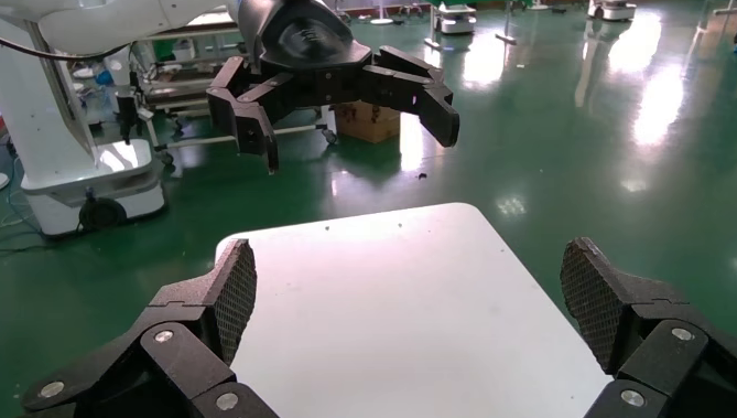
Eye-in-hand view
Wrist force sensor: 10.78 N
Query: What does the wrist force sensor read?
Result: The wrist force sensor reads 10.78 N.
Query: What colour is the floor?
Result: Shiny green
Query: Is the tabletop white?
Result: Yes, the tabletop is white.
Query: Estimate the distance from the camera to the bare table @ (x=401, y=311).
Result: ~0.79 m.
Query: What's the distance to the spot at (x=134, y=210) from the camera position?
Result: ~2.27 m.
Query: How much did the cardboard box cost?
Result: Can't tell from a photo
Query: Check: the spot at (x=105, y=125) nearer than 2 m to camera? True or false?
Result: False.
